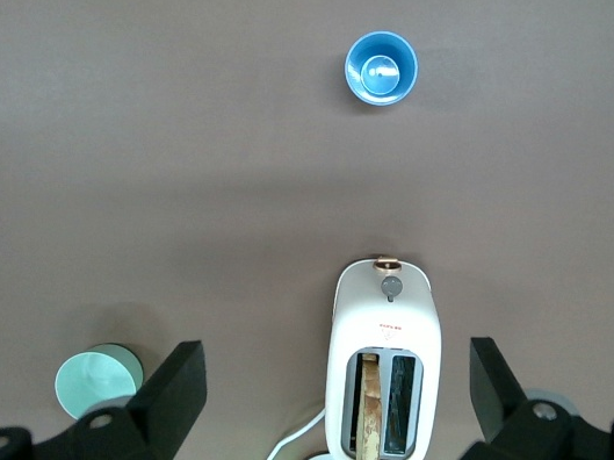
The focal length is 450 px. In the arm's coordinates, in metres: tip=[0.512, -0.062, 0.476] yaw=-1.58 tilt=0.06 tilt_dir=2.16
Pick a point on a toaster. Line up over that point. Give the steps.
Toaster: pixel (385, 367)
Going straight down, the gripper lands at: (372, 175)
Offset right in the picture: about 0.018 m
Offset up in the picture: about -0.204 m
Picture right, in the arm's axes = (cos(yaw), sin(yaw)) = (cos(-1.58), sin(-1.58)) = (-0.009, -1.000)
Picture up, in the arm's axes = (-sin(yaw), cos(yaw)) = (1.000, -0.009)
Move = offset right * picture right + offset up * picture up = 0.018 * (-0.009, -1.000) + (-0.204) * (1.000, -0.009) = (-0.204, -0.016) m
Target = tip + move = (0.512, -0.062) + (-0.204, -0.016) = (0.308, -0.078) m
Length of the move = sqrt((-0.204)^2 + (-0.016)^2) = 0.205 m
Already lined up (within 0.02 m)? 0.205 >= 0.02, so no
